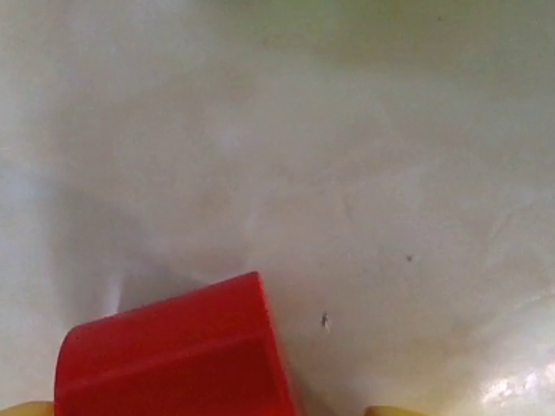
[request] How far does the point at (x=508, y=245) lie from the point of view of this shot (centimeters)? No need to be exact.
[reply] 9 cm
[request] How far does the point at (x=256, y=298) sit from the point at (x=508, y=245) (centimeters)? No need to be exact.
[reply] 4 cm
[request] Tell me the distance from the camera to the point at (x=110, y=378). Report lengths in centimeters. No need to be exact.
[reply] 8 cm
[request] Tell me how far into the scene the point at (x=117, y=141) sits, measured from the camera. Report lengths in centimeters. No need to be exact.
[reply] 9 cm
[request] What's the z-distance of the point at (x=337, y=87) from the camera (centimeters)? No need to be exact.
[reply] 9 cm
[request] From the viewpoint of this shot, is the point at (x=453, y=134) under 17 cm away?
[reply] Yes
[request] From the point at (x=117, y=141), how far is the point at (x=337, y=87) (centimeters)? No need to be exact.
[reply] 4 cm
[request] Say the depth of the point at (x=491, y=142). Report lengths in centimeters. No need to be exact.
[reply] 9 cm
